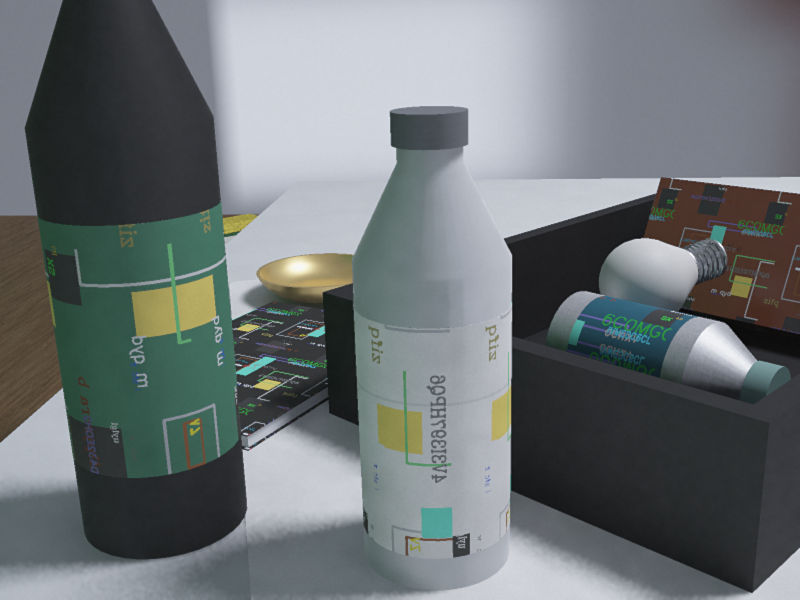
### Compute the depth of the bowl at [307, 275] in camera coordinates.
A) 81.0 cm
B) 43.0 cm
A) 81.0 cm

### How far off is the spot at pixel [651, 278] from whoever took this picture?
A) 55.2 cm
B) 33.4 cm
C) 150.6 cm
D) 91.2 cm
A) 55.2 cm

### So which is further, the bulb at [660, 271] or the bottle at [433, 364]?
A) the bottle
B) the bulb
B) the bulb

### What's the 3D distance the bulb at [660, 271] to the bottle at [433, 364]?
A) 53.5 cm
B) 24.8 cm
B) 24.8 cm

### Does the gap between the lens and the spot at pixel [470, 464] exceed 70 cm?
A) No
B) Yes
A) No

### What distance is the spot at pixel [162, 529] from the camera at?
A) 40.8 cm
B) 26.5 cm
A) 40.8 cm

